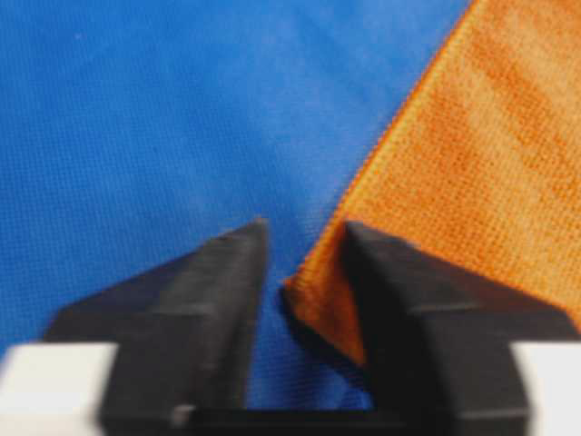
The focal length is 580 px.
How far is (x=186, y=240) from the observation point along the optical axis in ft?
0.522

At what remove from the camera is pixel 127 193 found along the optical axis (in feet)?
0.529

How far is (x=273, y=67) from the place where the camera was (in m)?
0.181

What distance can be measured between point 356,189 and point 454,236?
0.033 meters

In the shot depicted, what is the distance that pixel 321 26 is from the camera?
0.188m

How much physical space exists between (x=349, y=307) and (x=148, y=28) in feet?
0.345

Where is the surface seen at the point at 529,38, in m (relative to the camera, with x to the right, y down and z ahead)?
(0.086, -0.060, 0.197)

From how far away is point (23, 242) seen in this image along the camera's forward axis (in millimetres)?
153

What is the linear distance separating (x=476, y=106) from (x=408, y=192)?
0.039m

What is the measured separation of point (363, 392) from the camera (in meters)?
0.157

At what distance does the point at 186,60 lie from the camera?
0.178m

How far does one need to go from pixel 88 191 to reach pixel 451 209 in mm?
105

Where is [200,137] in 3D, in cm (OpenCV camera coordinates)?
(-2.3, -2.2, 17.0)

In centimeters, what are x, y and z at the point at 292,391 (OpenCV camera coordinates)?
(0.4, 4.7, 15.1)

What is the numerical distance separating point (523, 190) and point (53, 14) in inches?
6.04

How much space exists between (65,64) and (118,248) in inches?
2.33

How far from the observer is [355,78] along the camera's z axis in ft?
0.604

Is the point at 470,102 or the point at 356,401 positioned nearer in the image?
the point at 356,401

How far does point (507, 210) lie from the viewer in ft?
0.570
